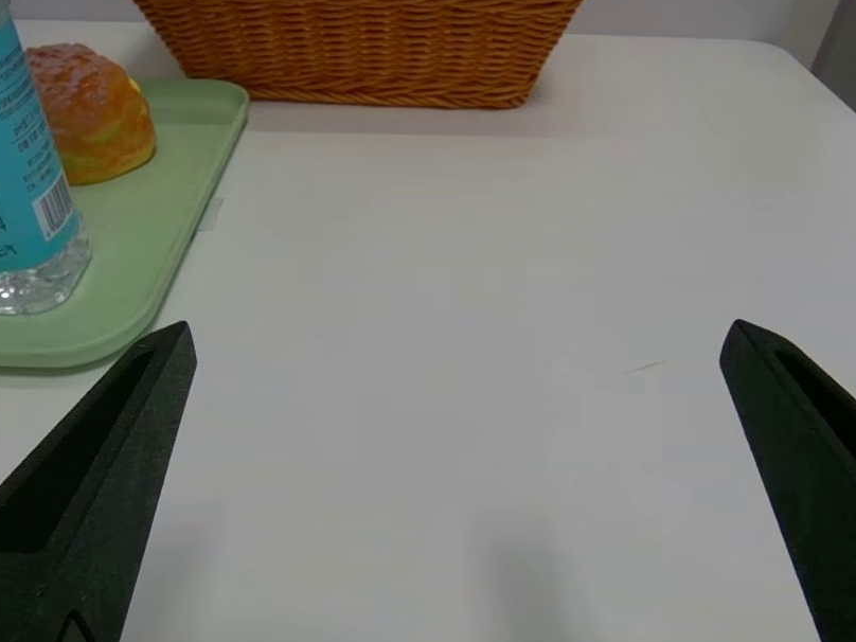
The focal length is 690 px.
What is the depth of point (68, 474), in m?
0.086
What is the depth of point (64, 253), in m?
0.282
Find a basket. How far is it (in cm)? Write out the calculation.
Position in the image: (384, 47)
Opposite edges: (168, 47), (552, 47)
Span in the image = 552 - 168 = 384 px
Physical span ≈ 23.5 cm
Depth = focal length · physical span / span in the image = 690 · 23.5 / 384 = 42.2 cm
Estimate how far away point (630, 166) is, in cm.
39.6
